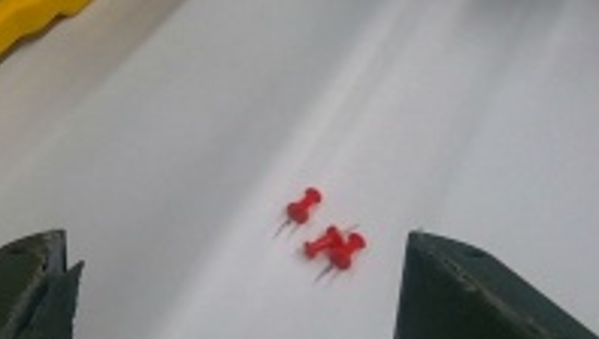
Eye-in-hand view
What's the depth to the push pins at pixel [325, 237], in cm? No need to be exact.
The depth is 24 centimetres.
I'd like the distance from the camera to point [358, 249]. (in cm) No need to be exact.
Point [358, 249] sits about 25 centimetres away.
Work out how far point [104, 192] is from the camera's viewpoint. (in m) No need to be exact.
It's roughly 0.25 metres from the lens.
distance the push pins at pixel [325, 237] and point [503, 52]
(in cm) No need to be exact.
Somewhere around 15 centimetres.
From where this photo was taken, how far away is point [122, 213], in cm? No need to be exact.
24 centimetres.
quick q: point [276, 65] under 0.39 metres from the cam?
Yes.
